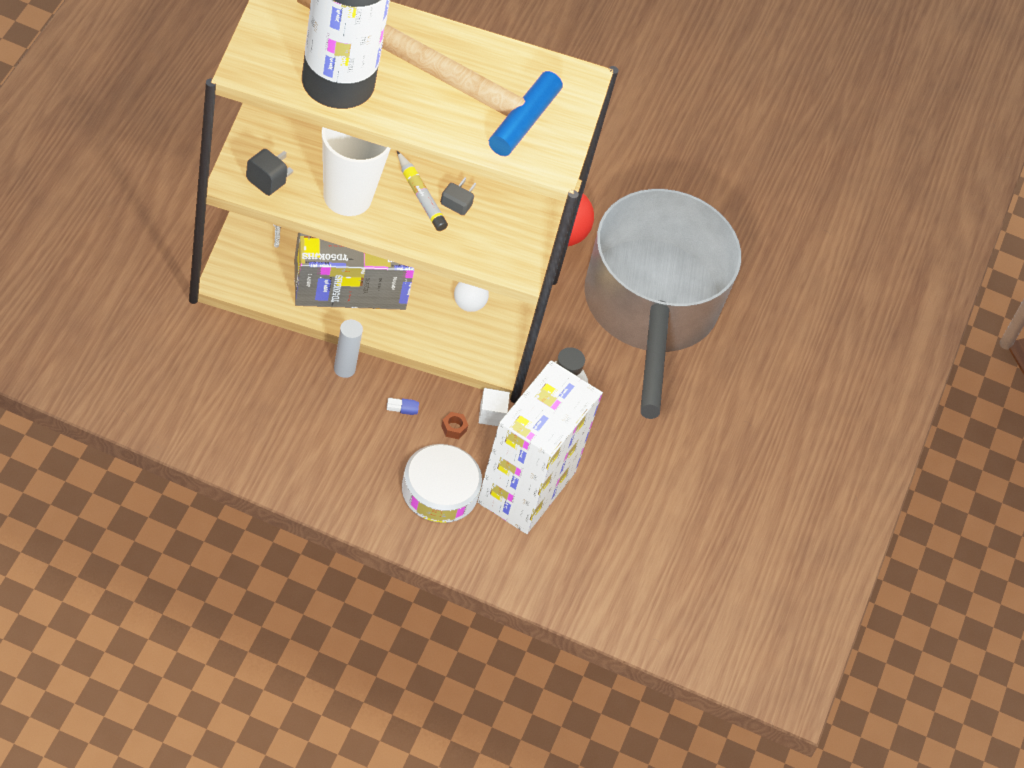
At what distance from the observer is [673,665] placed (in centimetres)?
254.1

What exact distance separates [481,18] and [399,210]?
0.534 meters

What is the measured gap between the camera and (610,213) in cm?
276.9

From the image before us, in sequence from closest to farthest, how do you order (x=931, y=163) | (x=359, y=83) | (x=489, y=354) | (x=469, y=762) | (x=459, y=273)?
(x=359, y=83), (x=459, y=273), (x=489, y=354), (x=931, y=163), (x=469, y=762)

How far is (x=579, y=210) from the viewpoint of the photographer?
2796 millimetres

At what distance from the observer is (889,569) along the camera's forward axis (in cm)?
359.2

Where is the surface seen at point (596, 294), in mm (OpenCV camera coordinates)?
(98, -104, 2762)

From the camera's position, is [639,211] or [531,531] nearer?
[531,531]

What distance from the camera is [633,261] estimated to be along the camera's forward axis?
9.319ft

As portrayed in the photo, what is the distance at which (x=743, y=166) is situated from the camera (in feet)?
9.709

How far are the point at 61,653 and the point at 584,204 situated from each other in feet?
3.428

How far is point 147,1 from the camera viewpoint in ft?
9.704

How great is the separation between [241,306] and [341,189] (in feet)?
0.803

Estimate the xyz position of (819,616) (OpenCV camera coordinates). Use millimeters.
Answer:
(337, 255, 2605)

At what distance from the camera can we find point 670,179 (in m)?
2.928

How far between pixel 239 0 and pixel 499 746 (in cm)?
109.4

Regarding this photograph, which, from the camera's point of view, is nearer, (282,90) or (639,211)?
(282,90)
